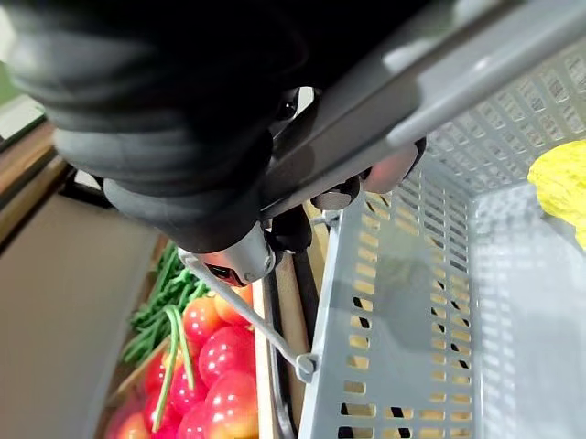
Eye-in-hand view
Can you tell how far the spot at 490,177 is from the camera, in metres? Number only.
0.286
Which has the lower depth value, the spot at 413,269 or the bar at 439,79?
bar at 439,79
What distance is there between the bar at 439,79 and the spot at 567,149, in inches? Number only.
9.4
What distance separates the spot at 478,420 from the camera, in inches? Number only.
9.4
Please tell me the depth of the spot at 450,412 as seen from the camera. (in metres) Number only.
0.229
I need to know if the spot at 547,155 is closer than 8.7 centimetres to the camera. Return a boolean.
false
